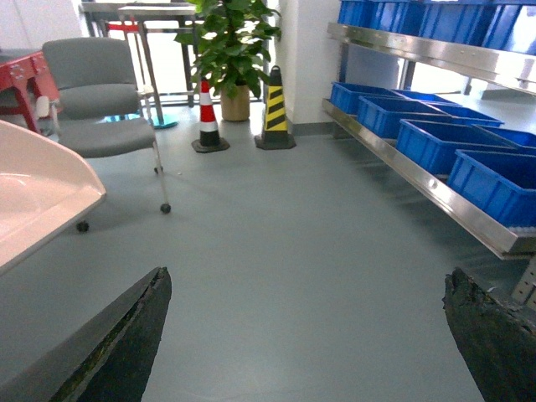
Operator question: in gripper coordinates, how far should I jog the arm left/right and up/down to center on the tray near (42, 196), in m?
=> 0.206 left / 0.062 down
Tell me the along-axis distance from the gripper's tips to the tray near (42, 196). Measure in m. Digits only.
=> 0.165
